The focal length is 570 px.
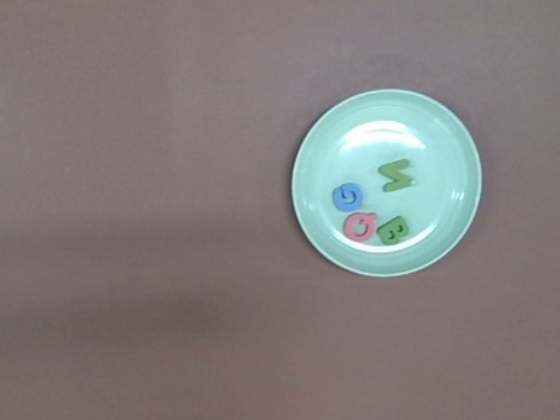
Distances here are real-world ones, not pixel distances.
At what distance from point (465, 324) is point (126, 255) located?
1.295ft

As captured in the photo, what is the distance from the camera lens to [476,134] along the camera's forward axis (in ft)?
2.041

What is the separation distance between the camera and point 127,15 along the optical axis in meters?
0.606

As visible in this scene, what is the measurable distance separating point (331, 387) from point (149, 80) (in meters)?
0.405

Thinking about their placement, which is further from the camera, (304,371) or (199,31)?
(304,371)

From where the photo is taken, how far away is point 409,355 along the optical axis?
652 millimetres

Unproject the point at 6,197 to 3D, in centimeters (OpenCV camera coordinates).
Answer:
(-31.3, -1.4, 62.8)

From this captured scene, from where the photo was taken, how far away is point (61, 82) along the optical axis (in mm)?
614

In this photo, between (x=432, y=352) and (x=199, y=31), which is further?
(x=432, y=352)

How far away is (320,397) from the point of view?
25.89 inches

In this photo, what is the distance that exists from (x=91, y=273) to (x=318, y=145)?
297 millimetres

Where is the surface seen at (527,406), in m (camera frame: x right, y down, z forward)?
(0.286, 0.228, 0.659)

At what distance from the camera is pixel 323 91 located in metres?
0.617

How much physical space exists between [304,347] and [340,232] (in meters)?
0.141

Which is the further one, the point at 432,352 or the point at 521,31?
the point at 432,352

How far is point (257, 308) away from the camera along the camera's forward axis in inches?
25.39

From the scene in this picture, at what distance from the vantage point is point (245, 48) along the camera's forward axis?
2.007ft

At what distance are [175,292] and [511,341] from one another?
38.7 centimetres

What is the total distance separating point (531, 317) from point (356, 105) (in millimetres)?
310

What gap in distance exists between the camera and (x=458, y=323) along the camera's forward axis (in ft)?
2.122

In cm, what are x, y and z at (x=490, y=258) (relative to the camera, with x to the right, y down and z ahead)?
(23.3, 5.5, 63.8)
